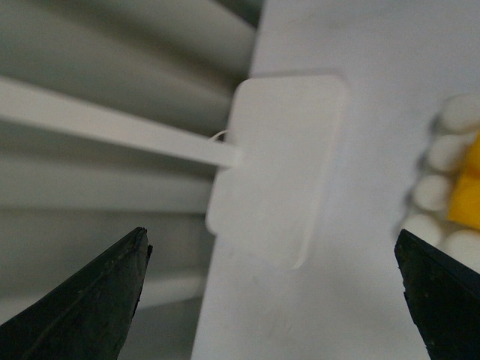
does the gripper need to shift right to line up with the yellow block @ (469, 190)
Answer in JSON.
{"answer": true}
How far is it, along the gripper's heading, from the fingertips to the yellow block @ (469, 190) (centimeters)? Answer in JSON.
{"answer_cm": 8.8}
